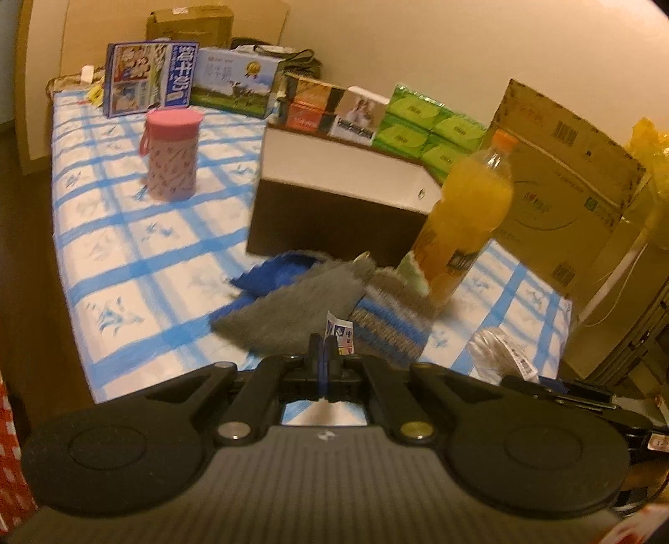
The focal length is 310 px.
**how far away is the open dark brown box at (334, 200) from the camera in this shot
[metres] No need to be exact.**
0.38 m.

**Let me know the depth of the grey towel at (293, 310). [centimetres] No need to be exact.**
32 cm.

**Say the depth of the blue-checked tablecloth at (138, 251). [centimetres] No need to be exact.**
36 cm.

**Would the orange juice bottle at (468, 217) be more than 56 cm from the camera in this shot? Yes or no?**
No.

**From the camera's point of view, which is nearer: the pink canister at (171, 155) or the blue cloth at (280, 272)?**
The blue cloth.

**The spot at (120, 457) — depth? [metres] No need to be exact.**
0.04 m.

